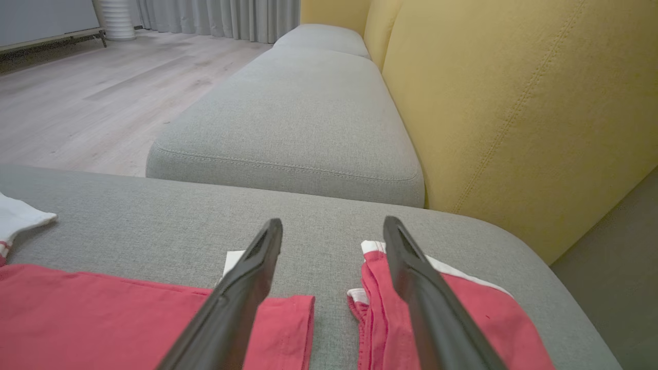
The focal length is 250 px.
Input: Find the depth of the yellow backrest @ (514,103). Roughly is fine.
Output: 35 cm.
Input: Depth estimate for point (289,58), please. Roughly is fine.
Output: 96 cm.
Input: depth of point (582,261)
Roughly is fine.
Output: 49 cm.
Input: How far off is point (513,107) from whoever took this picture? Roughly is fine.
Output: 35 cm.
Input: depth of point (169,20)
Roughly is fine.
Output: 292 cm.
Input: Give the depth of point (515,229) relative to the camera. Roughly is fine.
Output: 45 cm.
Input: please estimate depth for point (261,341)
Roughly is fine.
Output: 18 cm.
